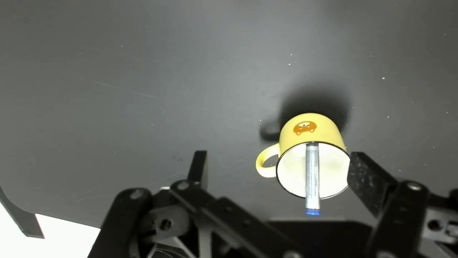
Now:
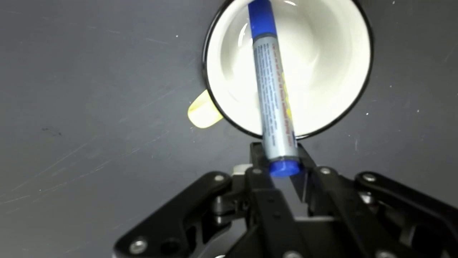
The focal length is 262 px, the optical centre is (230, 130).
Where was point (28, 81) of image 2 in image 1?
[172, 132]
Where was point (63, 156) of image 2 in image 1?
[182, 170]
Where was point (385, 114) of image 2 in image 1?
hidden
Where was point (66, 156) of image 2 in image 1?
[184, 170]
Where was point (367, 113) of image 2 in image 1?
hidden
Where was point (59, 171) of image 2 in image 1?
[177, 177]
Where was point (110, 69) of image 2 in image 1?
[220, 131]
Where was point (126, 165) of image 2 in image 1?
[218, 178]
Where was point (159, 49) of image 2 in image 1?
[250, 124]
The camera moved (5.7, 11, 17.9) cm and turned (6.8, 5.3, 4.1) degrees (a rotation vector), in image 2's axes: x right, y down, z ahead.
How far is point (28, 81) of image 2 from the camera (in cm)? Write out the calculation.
Same point in image 1: (172, 132)
Lens distortion: small
Corrected for the turn = (172, 132) rotated by (-6.8, -5.3, -4.1) degrees = (147, 169)
Shift in x = 147 - 28 = 119 px
Pixels from centre = 147 - 230 = -83 px
Depth = (focal length · move right - pixels from centre · move ahead) / shift = (262 · 5.7 - (-83) · 17.9) / 119 = (1493.4 - (-1485.7)) / 119 = 2979.1 / 119 = 25.0 cm
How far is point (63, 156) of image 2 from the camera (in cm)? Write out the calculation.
Same point in image 1: (182, 170)
Lens distortion: small
Corrected for the turn = (182, 170) rotated by (-6.8, -5.3, -4.1) degrees = (159, 208)
Shift in x = 159 - 63 = 96 px
Pixels from centre = 159 - 230 = -71 px
Depth = (focal length · move right - pixels from centre · move ahead) / shift = (262 · 5.7 - (-71) · 17.9) / 96 = (1493.4 - (-1270.9)) / 96 = 2764.3 / 96 = 28.8 cm
